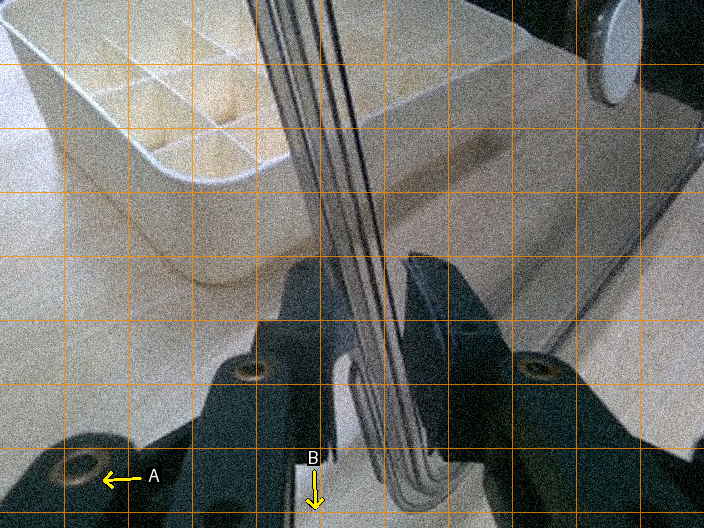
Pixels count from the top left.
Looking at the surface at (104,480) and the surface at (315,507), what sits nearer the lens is the surface at (104,480).
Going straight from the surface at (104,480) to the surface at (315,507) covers 16 cm.
